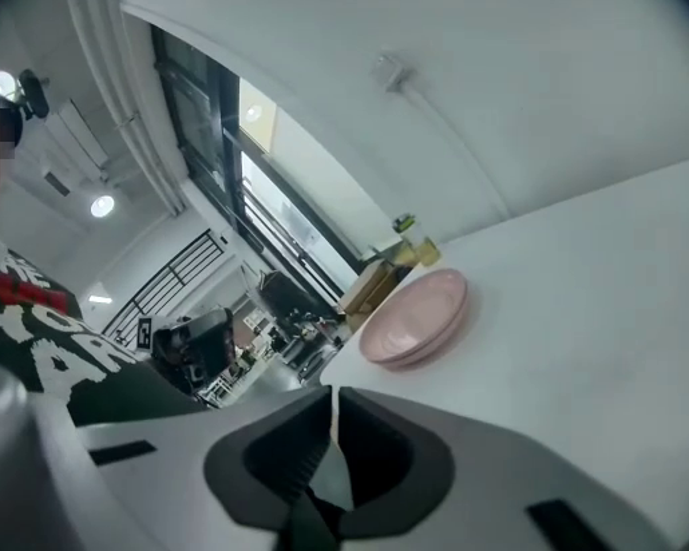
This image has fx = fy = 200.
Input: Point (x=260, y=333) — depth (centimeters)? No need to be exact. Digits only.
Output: 397
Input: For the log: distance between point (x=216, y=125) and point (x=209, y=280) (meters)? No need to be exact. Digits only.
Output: 3.67
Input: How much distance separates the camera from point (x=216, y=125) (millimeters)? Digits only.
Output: 1486
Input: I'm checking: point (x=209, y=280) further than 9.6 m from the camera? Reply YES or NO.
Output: NO
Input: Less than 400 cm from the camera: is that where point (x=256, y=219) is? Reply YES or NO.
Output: YES
